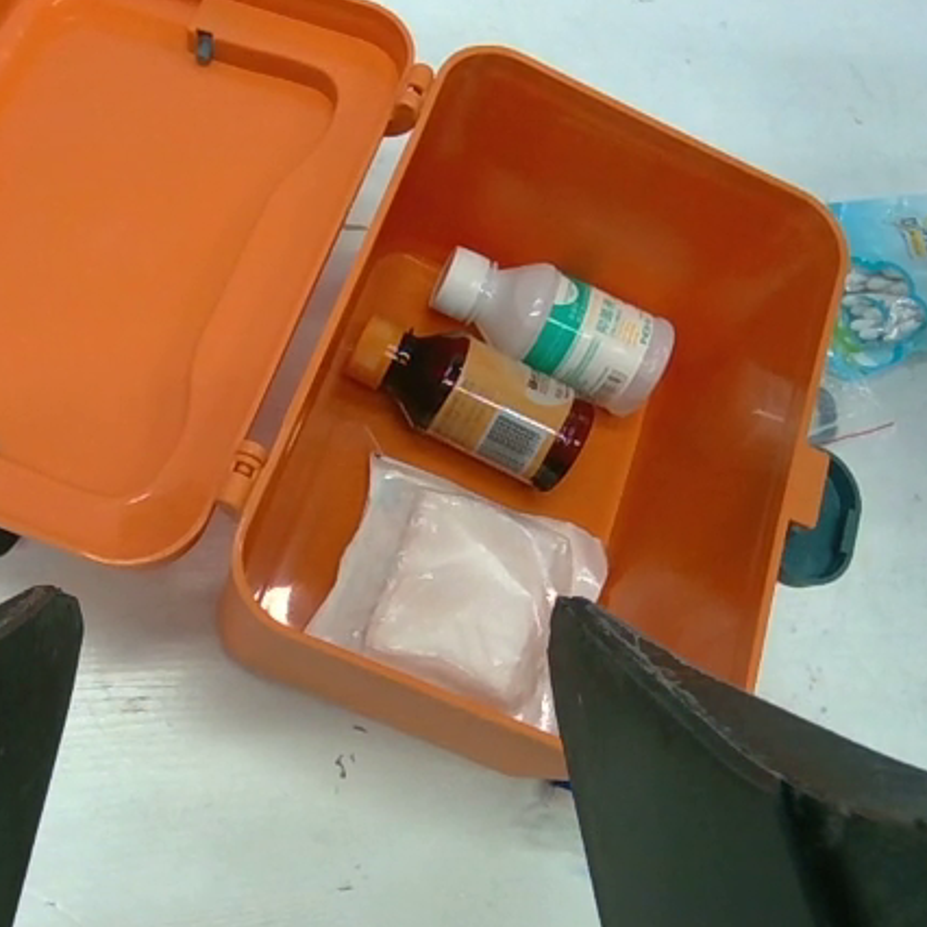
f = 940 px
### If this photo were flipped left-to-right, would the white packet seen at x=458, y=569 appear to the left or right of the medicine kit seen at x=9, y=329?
left

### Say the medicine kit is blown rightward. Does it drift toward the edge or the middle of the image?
the middle

